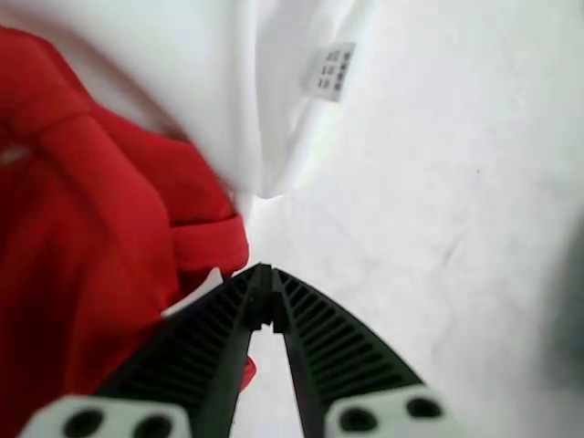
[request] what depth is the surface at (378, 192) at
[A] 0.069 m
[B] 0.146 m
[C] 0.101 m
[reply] [B]
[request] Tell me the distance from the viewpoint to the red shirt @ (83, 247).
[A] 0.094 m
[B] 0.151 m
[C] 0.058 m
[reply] [A]
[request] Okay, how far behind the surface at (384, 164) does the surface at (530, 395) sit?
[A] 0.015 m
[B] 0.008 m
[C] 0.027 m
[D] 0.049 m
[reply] [D]
